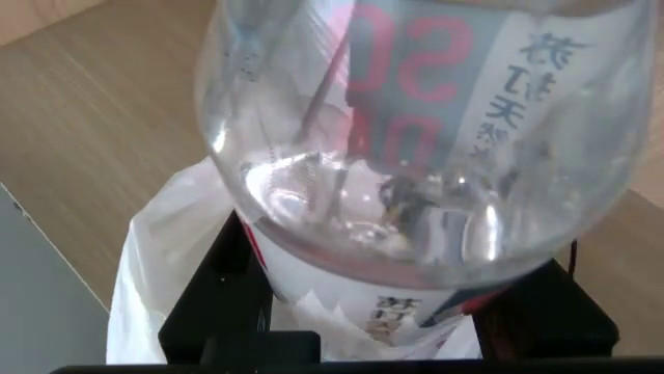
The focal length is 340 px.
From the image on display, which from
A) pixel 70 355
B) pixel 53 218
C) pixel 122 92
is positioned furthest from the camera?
pixel 70 355

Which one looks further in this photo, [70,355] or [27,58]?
[70,355]

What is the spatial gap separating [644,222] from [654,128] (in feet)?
0.349

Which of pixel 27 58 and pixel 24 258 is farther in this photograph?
pixel 24 258

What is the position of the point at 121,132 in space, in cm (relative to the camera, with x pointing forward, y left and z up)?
(36.4, 22.7, 5.5)

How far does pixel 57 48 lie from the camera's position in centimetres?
40.9

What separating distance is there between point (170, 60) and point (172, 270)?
1.026 feet

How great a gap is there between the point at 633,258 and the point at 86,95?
62.3cm

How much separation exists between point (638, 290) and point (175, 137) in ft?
1.656

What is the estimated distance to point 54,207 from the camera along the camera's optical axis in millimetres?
319

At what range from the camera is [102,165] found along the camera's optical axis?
1.128 ft

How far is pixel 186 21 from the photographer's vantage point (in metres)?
0.452

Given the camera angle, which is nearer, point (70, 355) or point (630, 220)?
point (630, 220)

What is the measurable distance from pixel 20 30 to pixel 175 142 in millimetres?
255

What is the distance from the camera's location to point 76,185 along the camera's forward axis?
331mm

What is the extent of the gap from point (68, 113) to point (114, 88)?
0.054 metres

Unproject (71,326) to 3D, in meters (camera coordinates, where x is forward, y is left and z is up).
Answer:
(0.849, 0.662, -0.367)

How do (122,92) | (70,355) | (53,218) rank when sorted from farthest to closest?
(70,355)
(122,92)
(53,218)

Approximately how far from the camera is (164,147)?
0.361 m

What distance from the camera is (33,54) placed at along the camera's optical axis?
40.2 cm

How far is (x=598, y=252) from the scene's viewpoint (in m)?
0.351

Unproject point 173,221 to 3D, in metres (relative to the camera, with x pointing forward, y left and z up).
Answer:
(0.219, 0.102, -0.025)

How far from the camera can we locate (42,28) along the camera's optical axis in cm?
42.1
